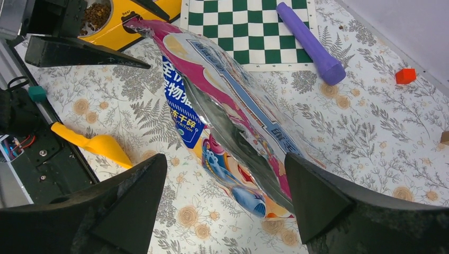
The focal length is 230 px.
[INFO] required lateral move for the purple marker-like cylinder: right
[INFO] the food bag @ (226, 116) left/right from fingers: 0.1 centimeters right
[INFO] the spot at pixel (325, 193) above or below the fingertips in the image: below
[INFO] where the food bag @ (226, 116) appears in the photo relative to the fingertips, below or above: above
